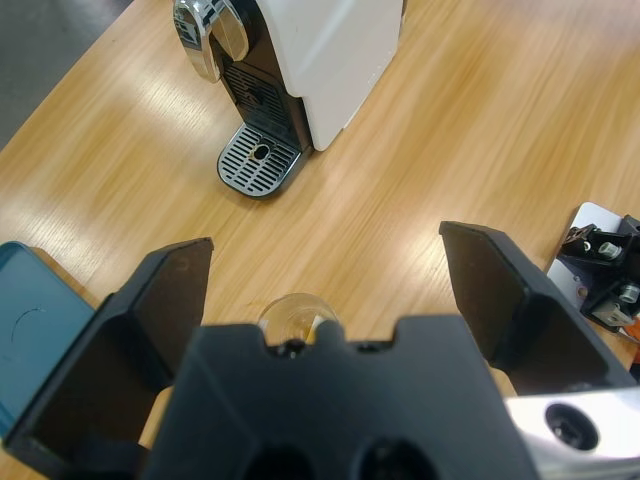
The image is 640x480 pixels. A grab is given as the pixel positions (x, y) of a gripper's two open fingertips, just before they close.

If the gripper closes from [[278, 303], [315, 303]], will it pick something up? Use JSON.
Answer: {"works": false, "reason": "too_narrow"}

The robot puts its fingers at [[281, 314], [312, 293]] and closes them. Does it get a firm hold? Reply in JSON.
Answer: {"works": false, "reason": "finger_hits_object"}

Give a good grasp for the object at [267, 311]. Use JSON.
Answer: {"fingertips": [[292, 286], [301, 319]]}

